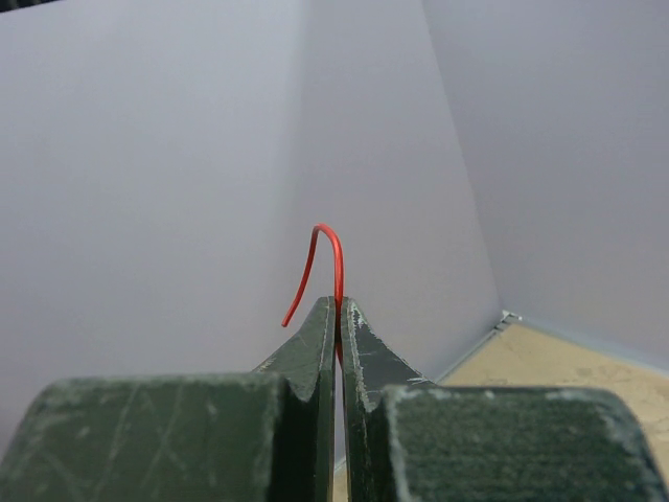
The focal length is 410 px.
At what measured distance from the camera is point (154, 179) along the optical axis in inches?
25.23

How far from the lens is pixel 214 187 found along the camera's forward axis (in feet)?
2.26

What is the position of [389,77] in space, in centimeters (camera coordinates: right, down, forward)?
(9.3, -35.8, 81.9)

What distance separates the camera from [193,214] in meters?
0.68

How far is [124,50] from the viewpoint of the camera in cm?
59.4

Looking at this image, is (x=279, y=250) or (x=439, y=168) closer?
(x=279, y=250)

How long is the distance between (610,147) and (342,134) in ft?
1.52

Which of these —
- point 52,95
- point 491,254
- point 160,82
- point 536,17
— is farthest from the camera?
point 491,254

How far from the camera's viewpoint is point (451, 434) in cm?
3.1

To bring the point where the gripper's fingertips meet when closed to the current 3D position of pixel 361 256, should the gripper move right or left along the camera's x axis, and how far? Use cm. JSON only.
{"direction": "right", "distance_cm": 3.9}

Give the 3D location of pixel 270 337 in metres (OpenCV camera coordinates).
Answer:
(-0.138, 0.152, 0.784)

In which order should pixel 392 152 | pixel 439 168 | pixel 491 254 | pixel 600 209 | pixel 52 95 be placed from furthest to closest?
pixel 491 254, pixel 439 168, pixel 392 152, pixel 600 209, pixel 52 95

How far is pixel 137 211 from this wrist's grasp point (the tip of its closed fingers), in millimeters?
590

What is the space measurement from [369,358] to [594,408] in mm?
60

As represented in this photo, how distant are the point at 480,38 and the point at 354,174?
1.133 feet

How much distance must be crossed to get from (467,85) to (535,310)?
1.807 feet

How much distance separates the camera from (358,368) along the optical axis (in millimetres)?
85

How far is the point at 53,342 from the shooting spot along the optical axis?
611mm

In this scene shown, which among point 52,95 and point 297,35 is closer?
point 52,95

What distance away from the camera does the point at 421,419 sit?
0.03 metres

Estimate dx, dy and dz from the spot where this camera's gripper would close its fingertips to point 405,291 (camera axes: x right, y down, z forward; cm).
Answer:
(14.2, 5.9, 78.1)

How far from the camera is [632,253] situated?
72.7cm

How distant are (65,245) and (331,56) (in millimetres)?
545

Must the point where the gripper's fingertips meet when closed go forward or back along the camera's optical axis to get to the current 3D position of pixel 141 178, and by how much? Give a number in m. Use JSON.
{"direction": "forward", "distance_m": 0.483}

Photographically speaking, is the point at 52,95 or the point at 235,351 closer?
the point at 52,95

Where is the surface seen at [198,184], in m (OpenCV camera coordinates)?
(-0.238, -0.120, 0.674)

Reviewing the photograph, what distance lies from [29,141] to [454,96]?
772mm
